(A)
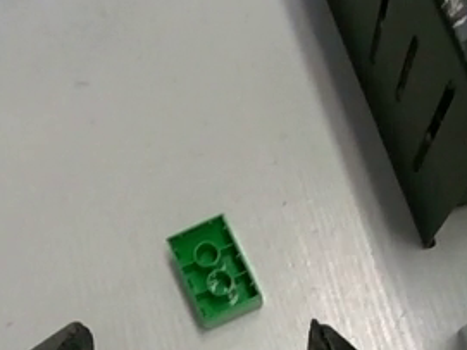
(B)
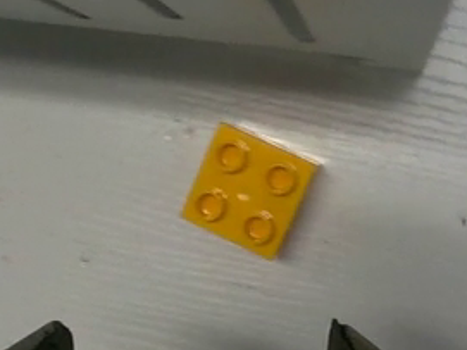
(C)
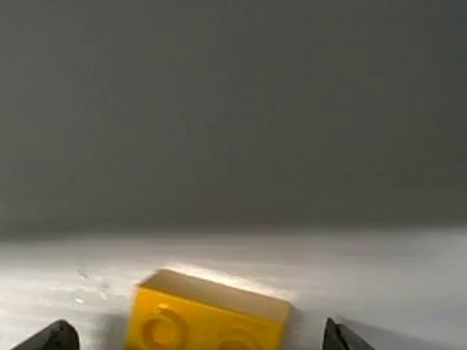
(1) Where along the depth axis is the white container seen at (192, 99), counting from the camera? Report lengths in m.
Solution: 0.153
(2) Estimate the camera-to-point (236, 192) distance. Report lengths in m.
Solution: 0.153
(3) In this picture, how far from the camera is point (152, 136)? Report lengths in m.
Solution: 0.155
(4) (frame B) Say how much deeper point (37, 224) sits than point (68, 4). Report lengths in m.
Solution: 0.061
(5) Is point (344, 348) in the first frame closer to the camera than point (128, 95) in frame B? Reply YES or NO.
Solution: YES
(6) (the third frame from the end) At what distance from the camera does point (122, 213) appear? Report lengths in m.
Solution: 0.370
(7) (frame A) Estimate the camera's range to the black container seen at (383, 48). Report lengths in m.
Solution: 0.330
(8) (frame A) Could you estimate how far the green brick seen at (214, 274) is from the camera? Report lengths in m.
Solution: 0.331
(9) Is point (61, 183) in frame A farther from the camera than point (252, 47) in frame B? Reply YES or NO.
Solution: YES
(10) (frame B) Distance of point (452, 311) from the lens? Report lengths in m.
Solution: 0.208
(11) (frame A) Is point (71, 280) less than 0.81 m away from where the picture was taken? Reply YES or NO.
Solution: YES
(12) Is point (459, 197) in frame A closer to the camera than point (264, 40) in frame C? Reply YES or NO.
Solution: NO
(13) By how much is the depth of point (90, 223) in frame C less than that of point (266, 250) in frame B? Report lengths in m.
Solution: 0.043
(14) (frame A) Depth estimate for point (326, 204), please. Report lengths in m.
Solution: 0.364
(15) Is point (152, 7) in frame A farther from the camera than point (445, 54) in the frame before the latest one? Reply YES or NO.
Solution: YES
